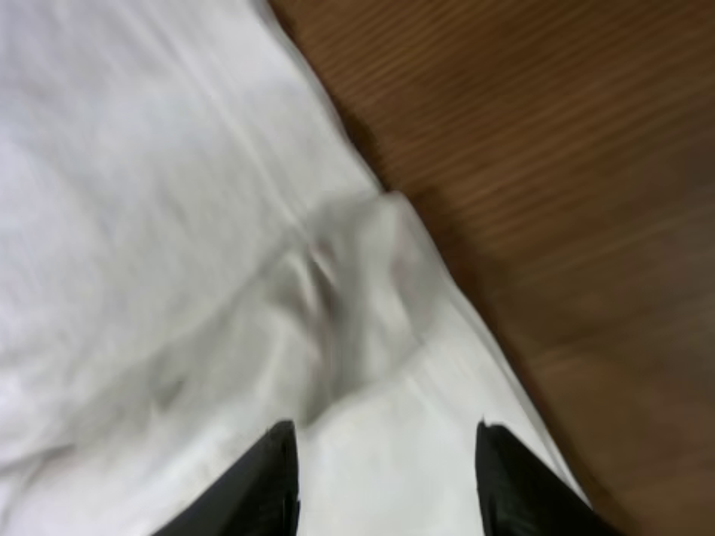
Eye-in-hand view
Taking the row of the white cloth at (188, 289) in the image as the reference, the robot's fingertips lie below it.
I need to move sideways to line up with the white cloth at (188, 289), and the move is 6.5 cm to the left.
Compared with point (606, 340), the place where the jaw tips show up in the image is lower.
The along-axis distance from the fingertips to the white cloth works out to 6.0 cm.
